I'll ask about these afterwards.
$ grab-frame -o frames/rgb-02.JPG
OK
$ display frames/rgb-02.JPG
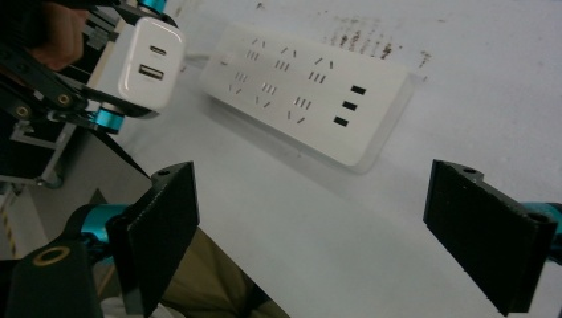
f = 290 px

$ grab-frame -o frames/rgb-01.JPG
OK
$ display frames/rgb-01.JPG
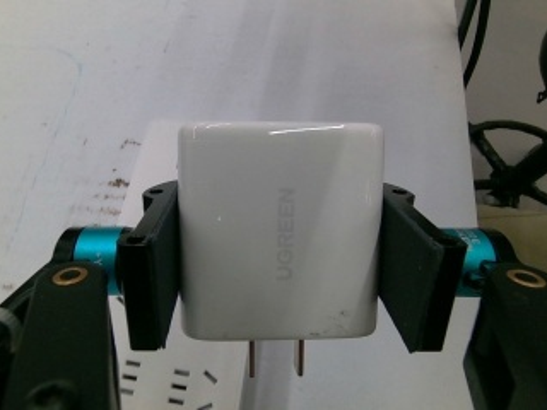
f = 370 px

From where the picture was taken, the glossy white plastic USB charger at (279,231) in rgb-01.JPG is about 9.1cm away.
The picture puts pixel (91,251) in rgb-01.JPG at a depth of 8.1cm.
